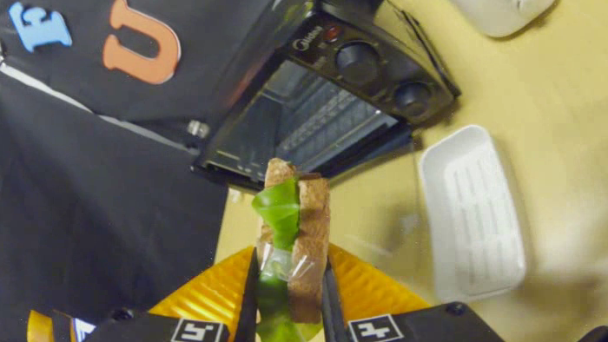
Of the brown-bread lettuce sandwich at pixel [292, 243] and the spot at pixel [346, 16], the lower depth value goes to the brown-bread lettuce sandwich at pixel [292, 243].
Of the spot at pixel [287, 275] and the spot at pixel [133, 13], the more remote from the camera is the spot at pixel [133, 13].
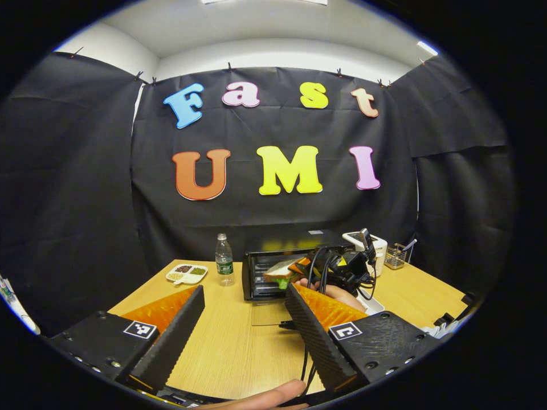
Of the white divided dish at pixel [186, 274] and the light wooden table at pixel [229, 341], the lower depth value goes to the light wooden table.
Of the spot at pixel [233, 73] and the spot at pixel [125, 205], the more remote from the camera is the spot at pixel [233, 73].
